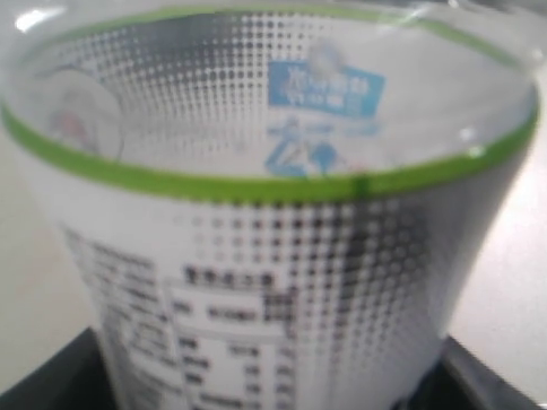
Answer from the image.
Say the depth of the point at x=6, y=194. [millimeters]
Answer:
I'd say 323 mm.
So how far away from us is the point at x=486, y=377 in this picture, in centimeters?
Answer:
I'd estimate 9.0 cm.
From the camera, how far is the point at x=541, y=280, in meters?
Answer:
Its depth is about 0.232 m.
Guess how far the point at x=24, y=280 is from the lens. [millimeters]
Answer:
Somewhere near 254 mm.
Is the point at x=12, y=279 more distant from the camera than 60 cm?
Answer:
No.
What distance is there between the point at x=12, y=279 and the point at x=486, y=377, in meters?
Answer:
Around 0.225 m, point to point.
